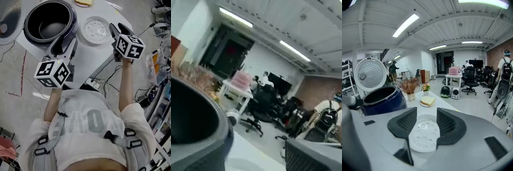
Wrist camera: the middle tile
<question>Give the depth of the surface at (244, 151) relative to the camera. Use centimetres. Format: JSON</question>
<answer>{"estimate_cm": 50.1}</answer>
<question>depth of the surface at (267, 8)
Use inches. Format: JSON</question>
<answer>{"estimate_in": 108.8}</answer>
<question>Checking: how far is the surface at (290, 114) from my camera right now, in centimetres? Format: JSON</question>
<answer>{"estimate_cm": 361.0}</answer>
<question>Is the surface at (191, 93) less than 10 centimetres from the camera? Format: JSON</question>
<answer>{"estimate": false}</answer>
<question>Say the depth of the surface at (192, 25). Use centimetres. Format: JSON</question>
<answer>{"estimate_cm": 300.9}</answer>
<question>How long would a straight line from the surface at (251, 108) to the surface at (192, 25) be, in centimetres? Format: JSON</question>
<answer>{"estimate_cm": 298.2}</answer>
